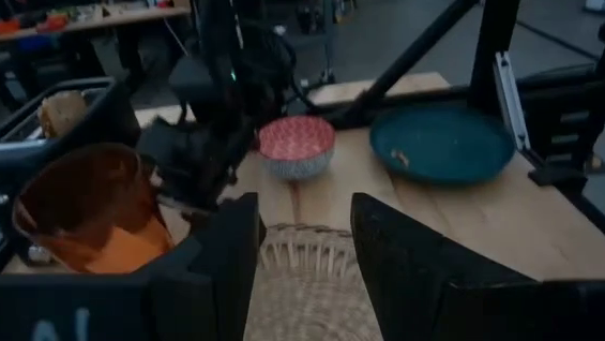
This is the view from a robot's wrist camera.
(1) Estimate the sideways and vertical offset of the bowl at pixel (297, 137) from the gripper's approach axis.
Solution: right by 16 millimeters; down by 111 millimeters
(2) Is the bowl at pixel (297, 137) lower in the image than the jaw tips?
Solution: no
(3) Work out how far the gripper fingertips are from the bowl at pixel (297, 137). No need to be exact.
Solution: 441 millimeters
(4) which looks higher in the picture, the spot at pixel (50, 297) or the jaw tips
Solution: the jaw tips
